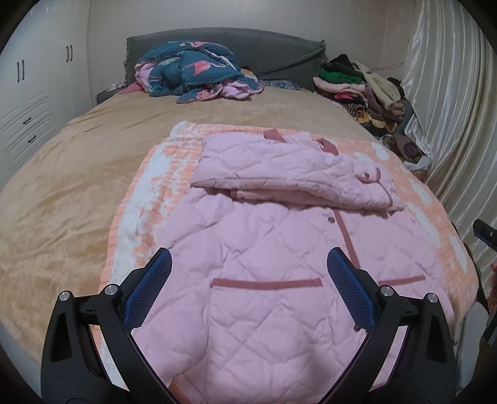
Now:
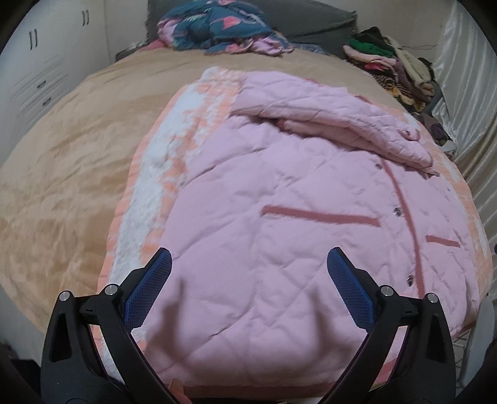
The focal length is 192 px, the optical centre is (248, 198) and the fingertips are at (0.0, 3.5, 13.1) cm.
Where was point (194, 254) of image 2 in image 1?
[159, 319]
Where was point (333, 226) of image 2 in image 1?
[272, 292]
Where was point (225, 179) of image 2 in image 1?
[181, 257]
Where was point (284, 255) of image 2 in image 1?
[227, 319]
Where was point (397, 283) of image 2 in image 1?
[339, 333]
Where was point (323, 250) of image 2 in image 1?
[259, 314]
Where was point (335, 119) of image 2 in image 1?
[283, 185]
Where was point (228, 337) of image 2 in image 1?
[189, 376]
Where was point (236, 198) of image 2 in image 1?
[189, 274]
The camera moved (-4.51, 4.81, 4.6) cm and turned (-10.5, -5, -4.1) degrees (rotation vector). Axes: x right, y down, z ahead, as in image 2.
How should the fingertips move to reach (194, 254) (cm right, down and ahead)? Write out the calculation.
Same point in image 1: (159, 319)
Lens distortion: too large to triangulate
Depth by eye ≈ 14.6 cm
Right of the camera ≈ -4.3 cm
Down from the camera ≈ 4.6 cm
Offset = (right, down, depth) - fingertips = (-4.3, 4.6, 14.6) - (0.0, 3.5, 13.1) = (-4.3, 1.1, 1.5) cm
Between the fingers? maybe
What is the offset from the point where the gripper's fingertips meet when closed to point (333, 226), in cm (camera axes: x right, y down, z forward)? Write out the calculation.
Same point in image 1: (272, 292)
Lens distortion: too large to triangulate
Depth by eye ≈ 17.9 cm
Right of the camera ≈ 8.7 cm
Down from the camera ≈ 2.8 cm
Offset = (right, down, depth) - fingertips = (8.7, 2.8, 17.9) - (0.0, 3.5, 13.1) = (8.7, -0.7, 4.8) cm
Between the fingers? no
